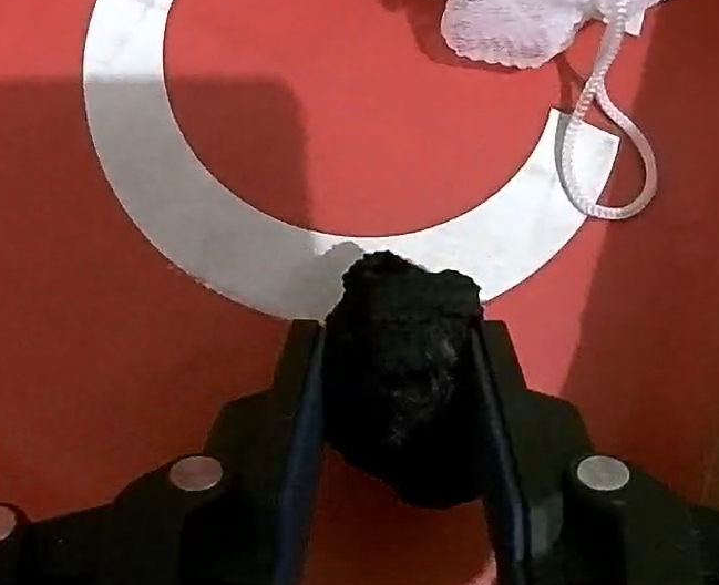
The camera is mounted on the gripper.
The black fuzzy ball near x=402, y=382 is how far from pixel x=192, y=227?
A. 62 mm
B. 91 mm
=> A
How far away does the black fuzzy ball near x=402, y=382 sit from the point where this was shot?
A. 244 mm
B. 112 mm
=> B
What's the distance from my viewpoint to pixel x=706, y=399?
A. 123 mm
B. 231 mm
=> A
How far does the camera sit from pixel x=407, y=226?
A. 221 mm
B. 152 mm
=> B
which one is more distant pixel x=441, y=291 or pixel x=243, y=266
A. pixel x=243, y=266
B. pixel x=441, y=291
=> A
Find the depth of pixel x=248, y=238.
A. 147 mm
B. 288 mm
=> A
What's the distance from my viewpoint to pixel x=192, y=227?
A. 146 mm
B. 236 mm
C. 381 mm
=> A
